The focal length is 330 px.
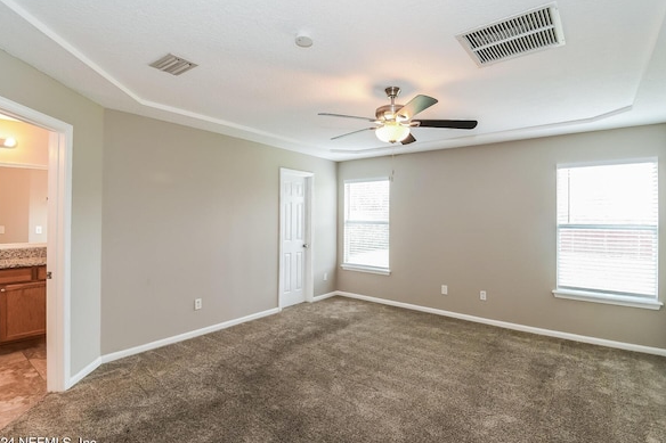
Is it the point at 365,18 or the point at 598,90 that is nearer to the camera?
the point at 365,18

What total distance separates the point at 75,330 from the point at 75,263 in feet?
1.92

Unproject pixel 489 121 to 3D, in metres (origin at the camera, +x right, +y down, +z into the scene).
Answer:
(1.78, -1.14, 3.76)

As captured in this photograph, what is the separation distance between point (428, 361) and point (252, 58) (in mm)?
3192

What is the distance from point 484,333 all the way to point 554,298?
97 cm

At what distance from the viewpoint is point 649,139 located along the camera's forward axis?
11.8 feet

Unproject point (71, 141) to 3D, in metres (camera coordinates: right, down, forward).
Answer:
(-2.21, -0.67, 2.86)

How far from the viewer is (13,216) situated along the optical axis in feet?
13.7

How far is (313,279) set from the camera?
227 inches

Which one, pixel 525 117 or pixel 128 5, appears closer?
pixel 128 5

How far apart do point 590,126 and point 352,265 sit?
396 cm

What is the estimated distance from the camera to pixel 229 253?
447 centimetres

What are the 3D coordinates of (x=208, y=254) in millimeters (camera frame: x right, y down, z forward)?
(-1565, 415, 4228)

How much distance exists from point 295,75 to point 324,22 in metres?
0.77

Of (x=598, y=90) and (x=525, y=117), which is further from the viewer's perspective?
(x=525, y=117)

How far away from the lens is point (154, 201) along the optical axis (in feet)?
12.2

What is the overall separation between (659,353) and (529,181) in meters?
2.30

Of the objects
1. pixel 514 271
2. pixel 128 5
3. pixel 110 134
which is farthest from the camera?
pixel 514 271

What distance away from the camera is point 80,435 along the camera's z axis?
2259mm

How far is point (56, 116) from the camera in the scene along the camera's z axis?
270 cm

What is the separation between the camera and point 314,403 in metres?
2.64

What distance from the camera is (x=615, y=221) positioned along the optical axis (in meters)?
3.78

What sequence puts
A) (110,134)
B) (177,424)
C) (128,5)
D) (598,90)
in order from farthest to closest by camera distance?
(110,134) → (598,90) → (177,424) → (128,5)
